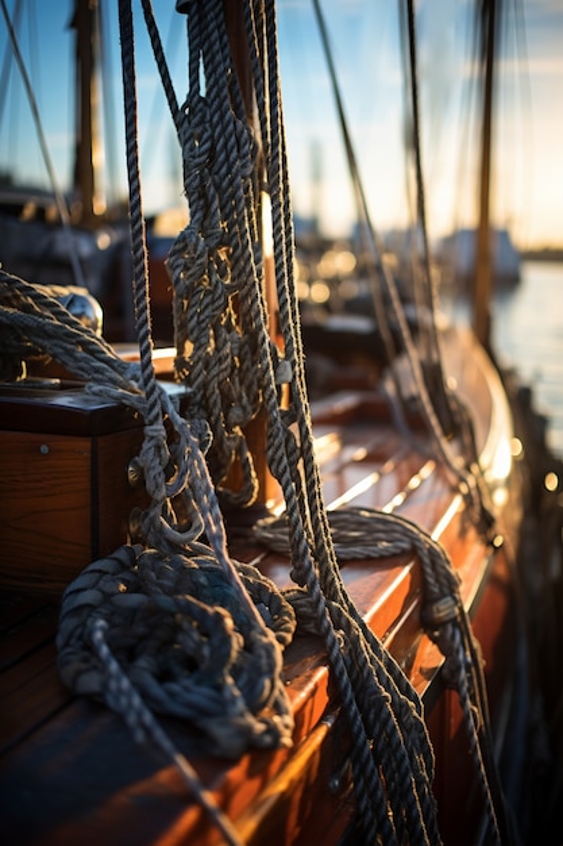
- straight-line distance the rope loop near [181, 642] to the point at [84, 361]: 48 cm
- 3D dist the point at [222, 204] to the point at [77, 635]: 59 cm
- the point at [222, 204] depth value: 171 cm
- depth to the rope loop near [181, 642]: 145 cm
